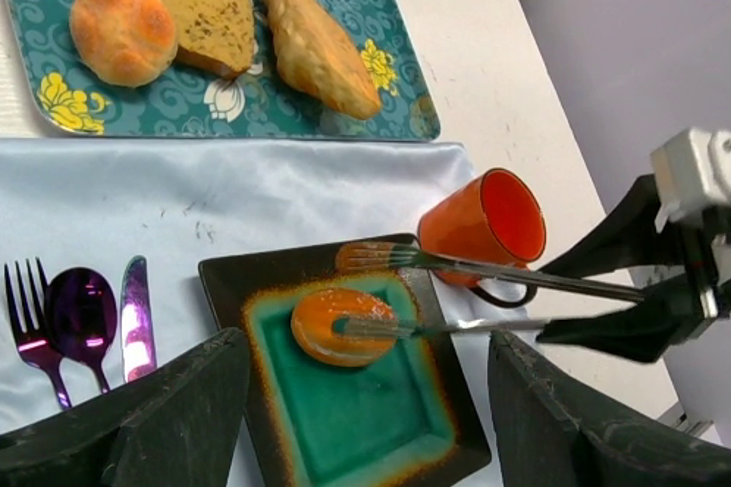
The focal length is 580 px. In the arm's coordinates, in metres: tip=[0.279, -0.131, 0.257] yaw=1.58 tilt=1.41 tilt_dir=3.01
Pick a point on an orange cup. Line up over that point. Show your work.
Orange cup: pixel (483, 222)
Where the gripper would land: (99, 459)
Offset right in the image ≈ 0.236 m
Offset up in the image ≈ 0.208 m
Image right, in the arm's axes = (cos(yaw), sin(yaw)) = (cos(1.58), sin(1.58)) = (-0.009, 1.000)
Image up, in the arm's axes = (-sin(yaw), cos(yaw)) = (-1.000, -0.009)
Move = offset right × image right + offset up × image up = 0.236 × (-0.009, 1.000) + 0.208 × (-1.000, -0.009) = (-0.210, 0.234) m
Target = tip + move = (0.279, -0.131) + (-0.210, 0.234) = (0.069, 0.103) m
Length of the move = √((-0.210)² + 0.234²) = 0.314 m
Lined up before the move (within 0.02 m)? 0.314 ≥ 0.02, so no
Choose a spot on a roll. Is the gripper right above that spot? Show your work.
Roll: pixel (313, 321)
Where the gripper would land: (99, 459)
Offset right in the image ≈ 0.109 m
Offset up in the image ≈ 0.101 m
Image right, in the arm's axes = (cos(yaw), sin(yaw)) = (cos(1.58), sin(1.58)) = (-0.009, 1.000)
Image up, in the arm's axes = (-sin(yaw), cos(yaw)) = (-1.000, -0.009)
Move = offset right × image right + offset up × image up = 0.109 × (-0.009, 1.000) + 0.101 × (-1.000, -0.009) = (-0.102, 0.108) m
Target = tip + move = (0.279, -0.131) + (-0.102, 0.108) = (0.177, -0.023) m
Length of the move = √((-0.102)² + 0.108²) = 0.149 m
Lined up (within 0.02 m)? 0.149 ≥ 0.02, so no
